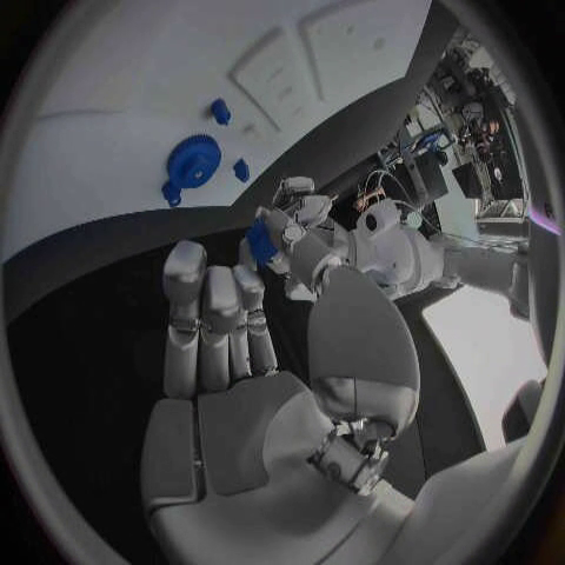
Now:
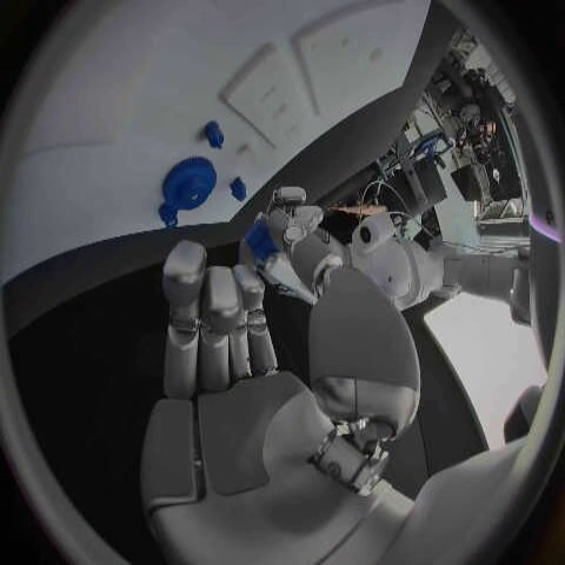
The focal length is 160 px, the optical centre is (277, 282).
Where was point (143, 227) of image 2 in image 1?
[146, 206]
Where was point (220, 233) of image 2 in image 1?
[222, 218]
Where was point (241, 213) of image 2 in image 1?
[244, 197]
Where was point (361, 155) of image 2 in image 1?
[363, 146]
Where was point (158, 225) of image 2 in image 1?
[161, 204]
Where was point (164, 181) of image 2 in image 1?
[169, 158]
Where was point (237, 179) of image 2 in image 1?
[241, 160]
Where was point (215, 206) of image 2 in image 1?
[219, 187]
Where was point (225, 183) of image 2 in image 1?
[229, 163]
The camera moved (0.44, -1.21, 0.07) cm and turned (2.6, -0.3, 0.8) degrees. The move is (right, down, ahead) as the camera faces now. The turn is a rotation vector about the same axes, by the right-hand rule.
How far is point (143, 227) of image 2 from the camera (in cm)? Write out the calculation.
In image 1: (146, 206)
Lens distortion: too large to triangulate
Estimated depth ~ 15.6 cm
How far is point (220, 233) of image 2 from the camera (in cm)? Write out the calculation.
In image 1: (222, 218)
Lens distortion: too large to triangulate
Estimated depth ~ 38.2 cm
